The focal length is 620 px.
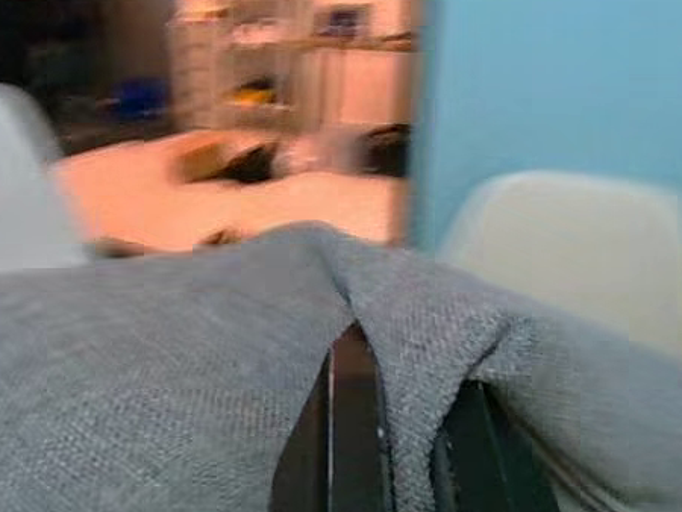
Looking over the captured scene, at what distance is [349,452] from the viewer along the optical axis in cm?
7.4

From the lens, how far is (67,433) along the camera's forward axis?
0.305ft

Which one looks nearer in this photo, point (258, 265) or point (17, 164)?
point (258, 265)

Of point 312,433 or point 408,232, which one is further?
point 408,232

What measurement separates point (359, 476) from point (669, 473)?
62 mm

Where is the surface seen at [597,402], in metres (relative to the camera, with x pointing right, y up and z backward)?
(0.040, -0.023, -0.094)

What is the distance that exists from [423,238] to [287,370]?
719 mm

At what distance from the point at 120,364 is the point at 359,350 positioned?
4.5 cm

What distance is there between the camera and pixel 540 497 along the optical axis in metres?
0.069

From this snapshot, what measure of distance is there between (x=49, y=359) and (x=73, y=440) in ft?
0.071

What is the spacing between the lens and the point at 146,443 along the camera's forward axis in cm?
9.2

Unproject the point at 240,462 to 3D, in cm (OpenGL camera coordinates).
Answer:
(-1.5, -3.1, -9.2)

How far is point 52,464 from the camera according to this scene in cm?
9.0

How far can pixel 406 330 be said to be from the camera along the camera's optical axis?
8.8 cm

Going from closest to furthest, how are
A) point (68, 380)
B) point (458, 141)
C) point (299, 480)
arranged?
point (299, 480)
point (68, 380)
point (458, 141)

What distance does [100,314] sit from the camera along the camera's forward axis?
12.2 centimetres

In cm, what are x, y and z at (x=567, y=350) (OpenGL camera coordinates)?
(3.4, -1.4, -9.2)

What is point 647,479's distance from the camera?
101 millimetres

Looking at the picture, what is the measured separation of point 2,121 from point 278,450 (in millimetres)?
990

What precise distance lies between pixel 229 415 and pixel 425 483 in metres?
0.036

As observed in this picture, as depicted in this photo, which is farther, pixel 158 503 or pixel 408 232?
pixel 408 232

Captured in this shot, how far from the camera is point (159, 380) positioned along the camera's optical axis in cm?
10.2

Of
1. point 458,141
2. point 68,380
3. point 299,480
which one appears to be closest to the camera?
point 299,480
